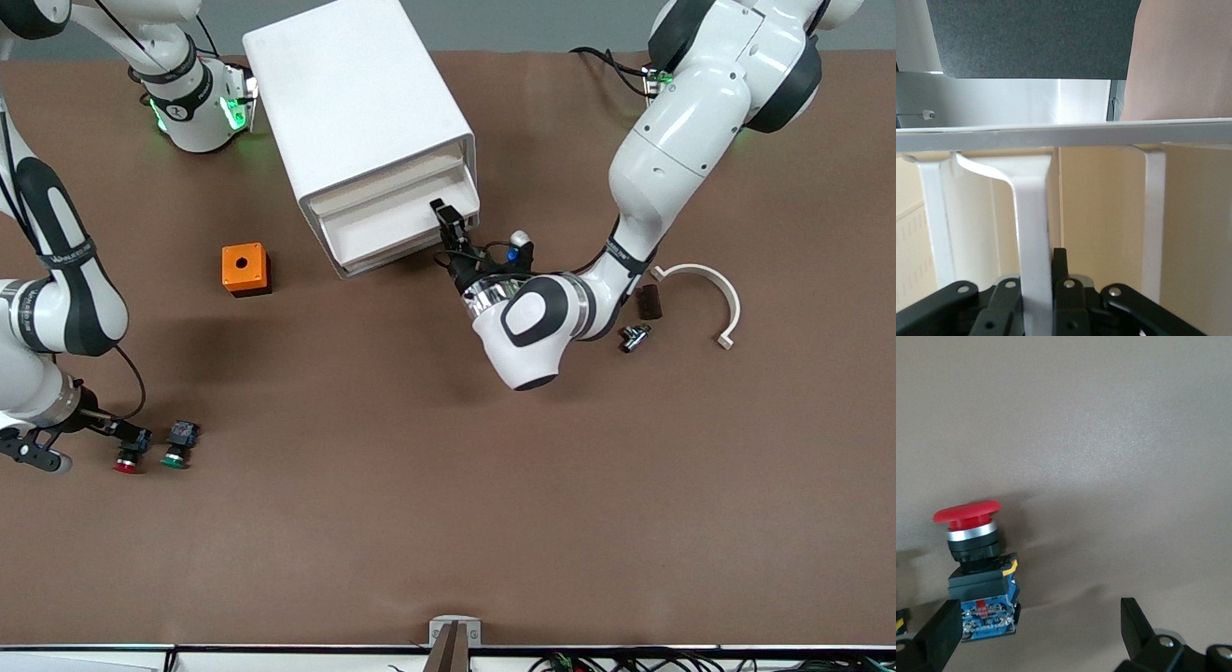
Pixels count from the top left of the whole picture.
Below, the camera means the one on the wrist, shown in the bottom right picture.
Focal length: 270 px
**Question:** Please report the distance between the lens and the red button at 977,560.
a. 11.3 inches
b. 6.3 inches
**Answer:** b

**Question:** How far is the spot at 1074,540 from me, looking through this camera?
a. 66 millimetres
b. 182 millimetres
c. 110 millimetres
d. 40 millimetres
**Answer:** b

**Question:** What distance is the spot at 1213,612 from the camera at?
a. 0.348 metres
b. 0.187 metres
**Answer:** b

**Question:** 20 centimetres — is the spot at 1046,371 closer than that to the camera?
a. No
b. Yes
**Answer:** b

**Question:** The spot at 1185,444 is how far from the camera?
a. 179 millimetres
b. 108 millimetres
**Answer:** a

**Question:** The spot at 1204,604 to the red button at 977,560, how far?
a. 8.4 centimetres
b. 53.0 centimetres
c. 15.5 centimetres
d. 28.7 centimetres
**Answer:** c

